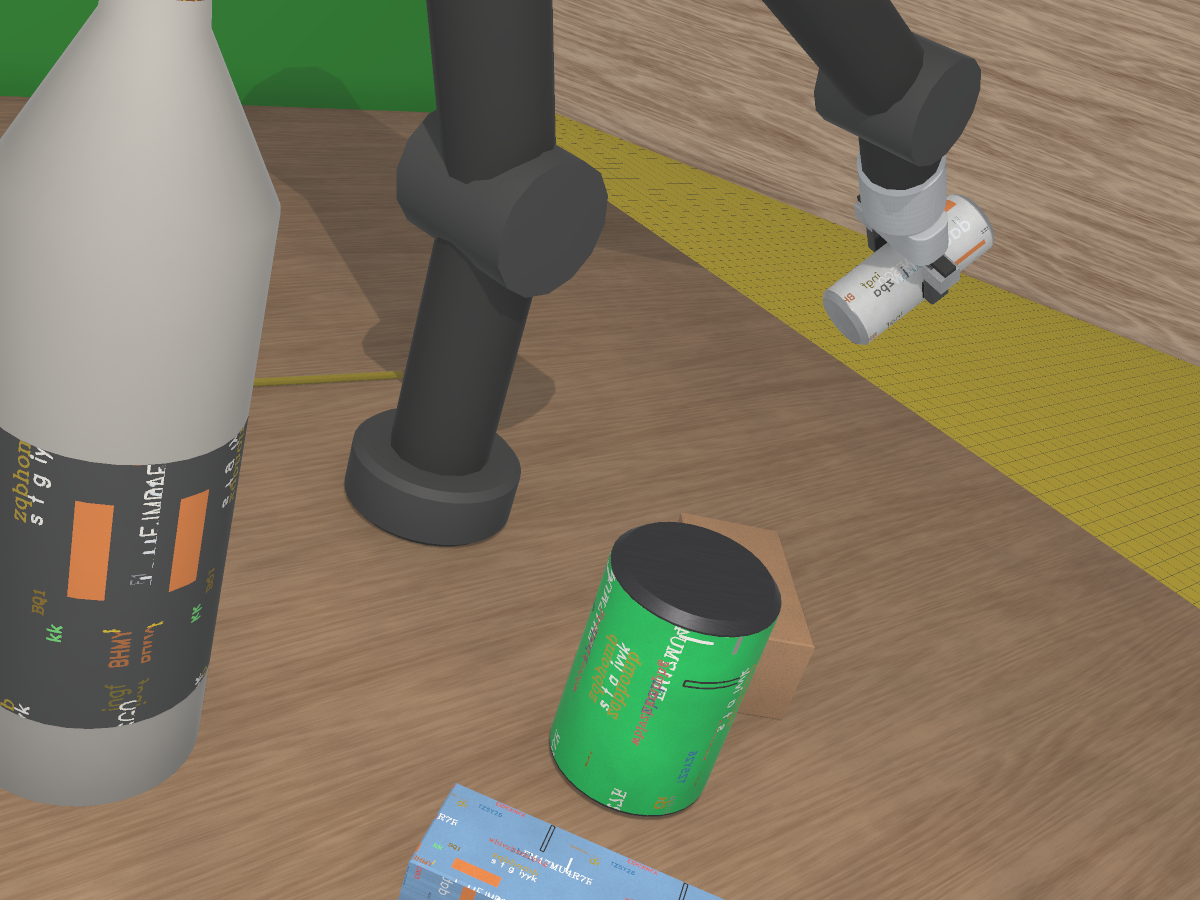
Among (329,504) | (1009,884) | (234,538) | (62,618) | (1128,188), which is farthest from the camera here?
(1128,188)

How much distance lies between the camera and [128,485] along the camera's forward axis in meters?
0.42

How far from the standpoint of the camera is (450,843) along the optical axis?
1.530ft

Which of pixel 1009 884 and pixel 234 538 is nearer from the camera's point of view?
pixel 1009 884

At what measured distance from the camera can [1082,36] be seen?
3184 mm

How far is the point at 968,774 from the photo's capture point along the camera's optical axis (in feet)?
2.12

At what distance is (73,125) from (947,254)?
750 mm

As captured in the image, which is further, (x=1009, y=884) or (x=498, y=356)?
(x=498, y=356)

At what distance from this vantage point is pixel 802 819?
1.922 feet

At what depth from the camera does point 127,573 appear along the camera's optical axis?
0.43m

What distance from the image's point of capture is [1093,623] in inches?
31.75

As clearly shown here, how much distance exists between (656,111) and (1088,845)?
323.7 cm

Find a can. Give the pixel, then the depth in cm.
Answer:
(899,278), 98.7 cm

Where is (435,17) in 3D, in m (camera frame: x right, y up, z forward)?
(-0.070, 0.184, 0.551)

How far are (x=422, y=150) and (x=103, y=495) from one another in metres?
0.27

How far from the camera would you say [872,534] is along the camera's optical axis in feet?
2.71

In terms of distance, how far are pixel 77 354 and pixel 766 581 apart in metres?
0.28

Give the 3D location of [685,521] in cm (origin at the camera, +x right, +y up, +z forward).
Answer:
(4.5, -3.8, 68.3)
